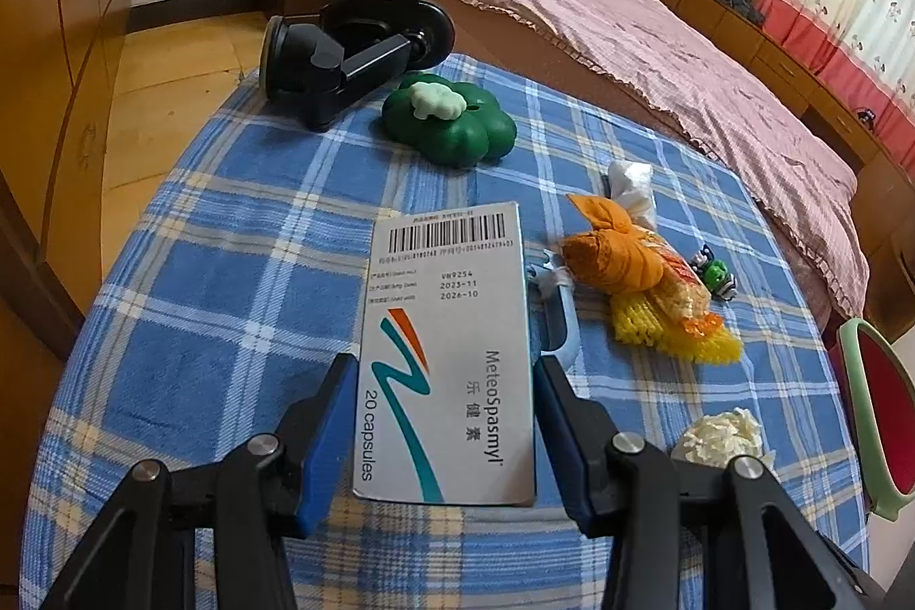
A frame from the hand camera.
The real width of the green plush toy is roughly 9.0 centimeters.
From the pink cover near (802, 176) to the green plush toy near (458, 127) it is 100.6 centimeters.
The distance from the camera to the pink cover near (802, 176) is 75.4 centimeters.
The distance from the camera to the green plush toy comes out to 26.0 centimeters.
